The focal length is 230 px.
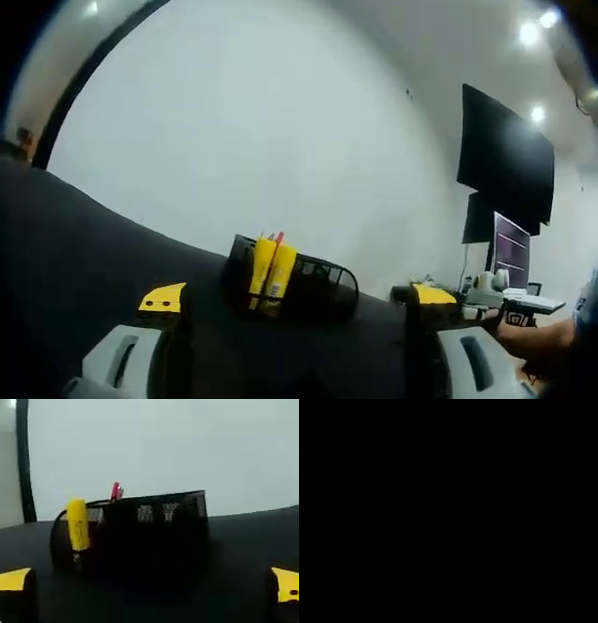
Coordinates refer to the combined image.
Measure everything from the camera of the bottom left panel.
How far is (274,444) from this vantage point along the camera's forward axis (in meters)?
0.50

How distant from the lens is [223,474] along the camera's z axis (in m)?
0.59

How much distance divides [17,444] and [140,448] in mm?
714

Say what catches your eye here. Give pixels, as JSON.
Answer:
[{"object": "holder", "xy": [155, 522]}]

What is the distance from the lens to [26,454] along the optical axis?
0.99m

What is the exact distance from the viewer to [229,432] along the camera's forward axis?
556mm

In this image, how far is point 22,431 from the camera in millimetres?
971

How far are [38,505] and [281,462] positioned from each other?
1.02 meters

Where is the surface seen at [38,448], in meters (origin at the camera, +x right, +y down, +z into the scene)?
(-0.527, -0.276, 0.951)

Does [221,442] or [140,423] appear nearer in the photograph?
[221,442]

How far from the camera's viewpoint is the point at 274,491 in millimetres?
532

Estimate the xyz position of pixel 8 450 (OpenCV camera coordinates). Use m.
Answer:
(-0.704, -0.266, 0.933)

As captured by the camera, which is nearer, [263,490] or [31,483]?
[263,490]

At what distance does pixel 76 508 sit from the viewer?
357mm

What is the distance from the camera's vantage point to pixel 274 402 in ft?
1.56

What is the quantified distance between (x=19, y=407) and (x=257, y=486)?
3.764ft

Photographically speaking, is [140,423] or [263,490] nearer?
[263,490]

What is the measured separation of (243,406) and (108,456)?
472 millimetres
